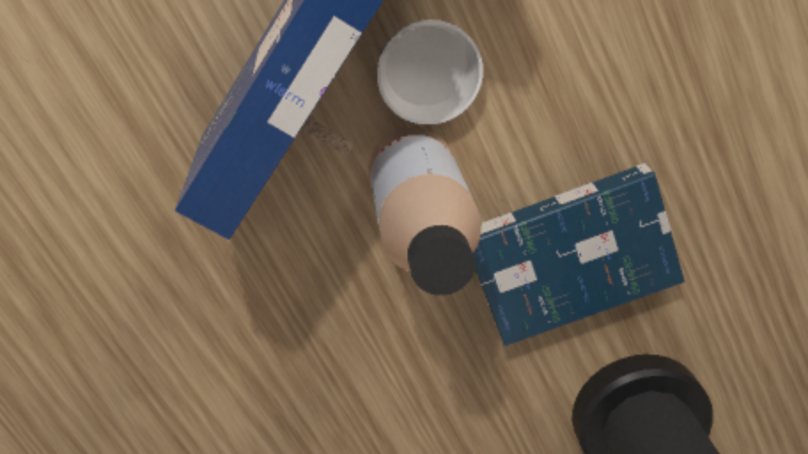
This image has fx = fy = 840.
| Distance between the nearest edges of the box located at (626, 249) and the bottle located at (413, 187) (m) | 0.027 |
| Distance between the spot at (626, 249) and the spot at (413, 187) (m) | 0.171 |
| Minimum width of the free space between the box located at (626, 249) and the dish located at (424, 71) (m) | 0.077 |
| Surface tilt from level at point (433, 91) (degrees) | 0 |
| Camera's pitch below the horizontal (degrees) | 64 |
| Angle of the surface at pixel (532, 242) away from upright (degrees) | 90 |
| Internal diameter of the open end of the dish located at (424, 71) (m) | 0.055 |
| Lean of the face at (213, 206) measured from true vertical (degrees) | 90 |
